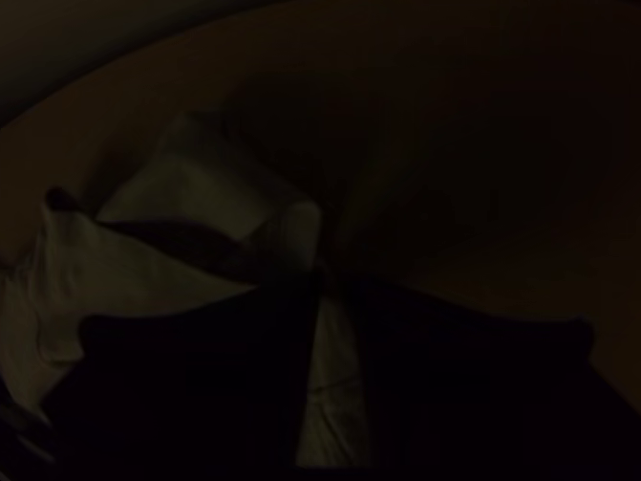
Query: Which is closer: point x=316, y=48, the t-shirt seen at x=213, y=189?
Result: the t-shirt seen at x=213, y=189
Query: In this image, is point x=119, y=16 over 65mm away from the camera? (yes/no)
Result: yes
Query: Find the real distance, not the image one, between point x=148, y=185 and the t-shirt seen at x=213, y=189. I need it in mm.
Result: 24mm
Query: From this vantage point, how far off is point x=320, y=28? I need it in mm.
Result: 114mm
